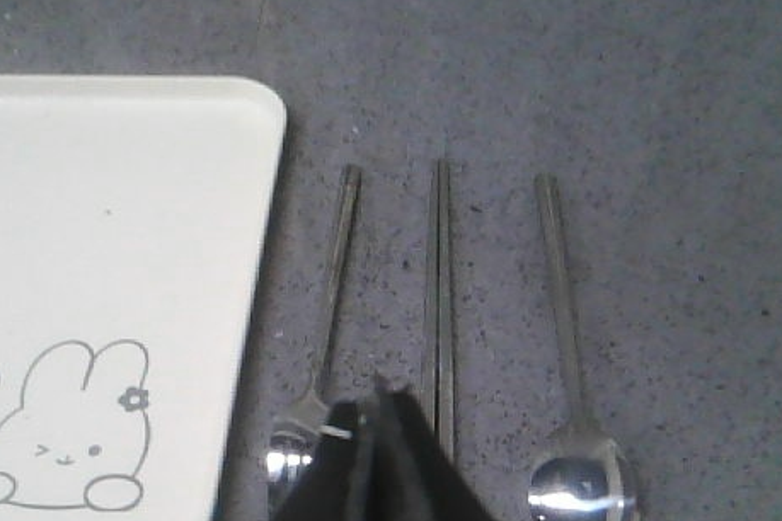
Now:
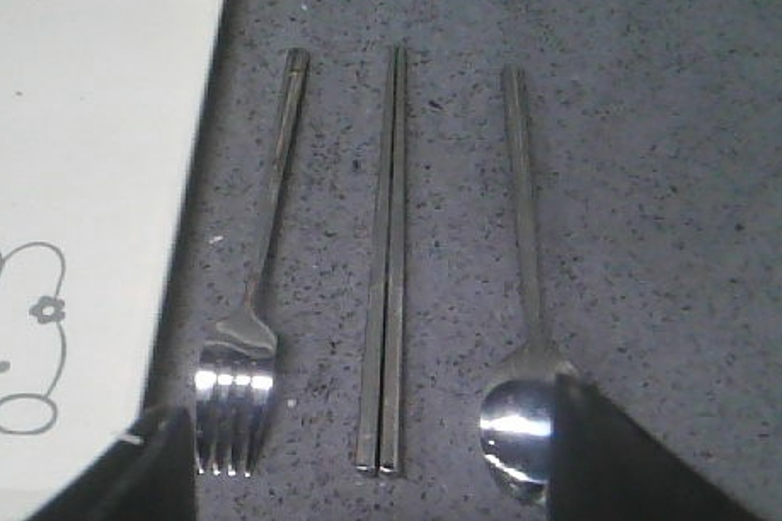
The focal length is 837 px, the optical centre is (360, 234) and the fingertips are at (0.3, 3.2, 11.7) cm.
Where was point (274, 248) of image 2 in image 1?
[334, 340]
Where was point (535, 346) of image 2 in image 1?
[578, 425]
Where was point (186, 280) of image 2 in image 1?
[256, 370]
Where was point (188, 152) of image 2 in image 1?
[256, 257]
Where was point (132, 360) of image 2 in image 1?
[210, 441]
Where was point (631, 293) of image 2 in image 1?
[666, 375]
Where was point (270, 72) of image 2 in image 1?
[326, 186]
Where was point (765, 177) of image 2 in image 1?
out of view
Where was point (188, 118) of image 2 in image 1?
[255, 228]
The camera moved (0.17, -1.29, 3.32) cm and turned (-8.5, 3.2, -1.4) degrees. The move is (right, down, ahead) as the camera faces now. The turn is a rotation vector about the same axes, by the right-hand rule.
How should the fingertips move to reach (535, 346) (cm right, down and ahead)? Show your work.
In image 1: (578, 425)
Lens distortion: small
Without the rotation = (578, 425) rotated by (8.5, -3.2, 1.4) degrees = (521, 301)
Shift in y = 301 - 346 = -45 px
Pixels from centre = 301 - 234 = 67 px
Depth = (focal length * move down - pixels from centre * move ahead) / shift = (837 * (-1.29) - 67 * 3.32) / (-45) = (-1079.73 - 222.44) / (-45) = -1302.17 / (-45) = 28.9 cm
Right of the camera = (x - centre x) * depth / focal length = (535 - 360) * 28.9 / 837 = 6.0 cm
Down from the camera = (y - centre y) * depth / focal length = (346 - 234) * 28.9 / 837 = 3.9 cm
From the fingertips = (right, down, depth) - fingertips = (6.0, 3.9, 28.9) - (0.3, 3.2, 11.7) = (5.7, 0.7, 17.2) cm
Is that point where the fingertips would close? no
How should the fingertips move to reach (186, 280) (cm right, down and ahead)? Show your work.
In image 1: (256, 370)
Lens distortion: small
Without the rotation = (256, 370) rotated by (8.5, -3.2, 1.4) degrees = (208, 242)
Shift in y = 242 - 280 = -38 px
Pixels from centre = 242 - 234 = 8 px
Depth = (focal length * move down - pixels from centre * move ahead) / shift = (837 * (-1.29) - 8 * 3.32) / (-38) = (-1079.73 - 26.56) / (-38) = -1106.29 / (-38) = 29.1 cm
Right of the camera = (x - centre x) * depth / focal length = (186 - 360) * 29.1 / 837 = -6.0 cm
Down from the camera = (y - centre y) * depth / focal length = (280 - 234) * 29.1 / 837 = 1.6 cm
From the fingertips = (right, down, depth) - fingertips = (-6.0, 1.6, 29.1) - (0.3, 3.2, 11.7) = (-6.3, -1.6, 17.4) cm
Is that point where the fingertips would close? no
